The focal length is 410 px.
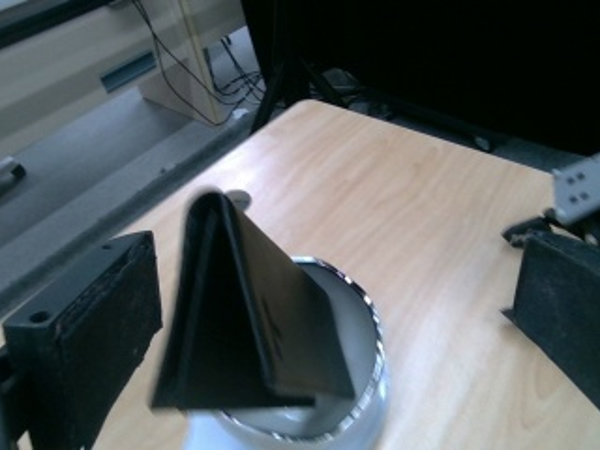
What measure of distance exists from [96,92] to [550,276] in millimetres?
1468

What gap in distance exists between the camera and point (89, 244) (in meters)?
1.353

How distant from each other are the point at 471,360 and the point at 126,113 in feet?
6.459

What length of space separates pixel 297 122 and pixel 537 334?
22.45 inches

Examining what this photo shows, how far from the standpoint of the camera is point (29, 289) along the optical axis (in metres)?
1.247

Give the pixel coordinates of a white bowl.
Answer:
[345,415]

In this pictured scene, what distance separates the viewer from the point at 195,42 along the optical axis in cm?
149.6

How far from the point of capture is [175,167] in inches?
62.31

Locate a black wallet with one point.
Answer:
(246,319)

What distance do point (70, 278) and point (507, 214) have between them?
465 millimetres

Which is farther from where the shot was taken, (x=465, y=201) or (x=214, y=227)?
(x=465, y=201)

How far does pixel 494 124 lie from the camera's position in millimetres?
1434

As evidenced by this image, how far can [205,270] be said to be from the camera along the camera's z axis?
6.99 inches

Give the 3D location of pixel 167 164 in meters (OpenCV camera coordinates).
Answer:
(-0.527, -0.243, 1.610)

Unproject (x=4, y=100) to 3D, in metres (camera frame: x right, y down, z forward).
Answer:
(-0.820, -0.347, 1.106)

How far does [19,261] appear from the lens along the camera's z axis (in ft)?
4.382

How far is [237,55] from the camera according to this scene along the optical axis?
206.8cm

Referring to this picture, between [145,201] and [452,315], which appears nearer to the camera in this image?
[452,315]

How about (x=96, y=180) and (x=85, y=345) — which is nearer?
(x=85, y=345)
